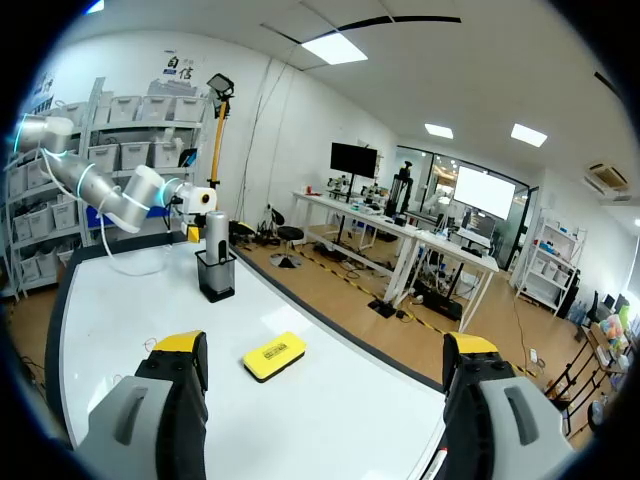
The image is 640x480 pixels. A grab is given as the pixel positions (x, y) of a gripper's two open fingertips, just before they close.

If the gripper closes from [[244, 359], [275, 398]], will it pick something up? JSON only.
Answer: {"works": false, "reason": "off_balance"}

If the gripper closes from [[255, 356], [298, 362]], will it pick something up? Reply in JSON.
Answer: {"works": false, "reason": "too_narrow"}

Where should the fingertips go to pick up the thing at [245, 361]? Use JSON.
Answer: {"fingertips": [[261, 344], [293, 377]]}

